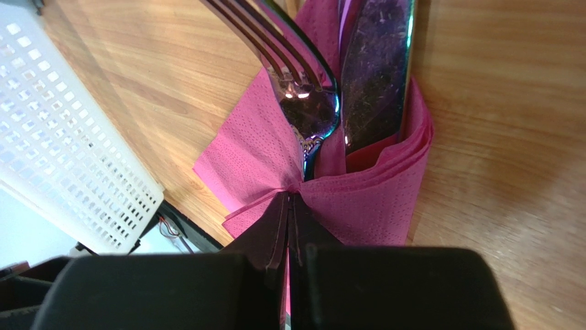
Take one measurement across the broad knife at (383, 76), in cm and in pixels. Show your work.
Actual size ≈ 1.7 cm
Edges: (341, 72), (407, 79)
Size in the image = sqrt((407 - 341)^2 + (79 - 72)^2) = 66 px
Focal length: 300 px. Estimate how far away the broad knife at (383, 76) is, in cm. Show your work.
Depth = focal length * actual size / size in the image = 300 * 1.7 / 66 = 7.7 cm
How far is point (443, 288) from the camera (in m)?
0.03
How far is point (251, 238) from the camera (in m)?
0.09
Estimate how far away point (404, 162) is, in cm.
8.1
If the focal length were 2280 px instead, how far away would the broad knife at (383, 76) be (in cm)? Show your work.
Depth = focal length * actual size / size in the image = 2280 * 1.7 / 66 = 58.7 cm
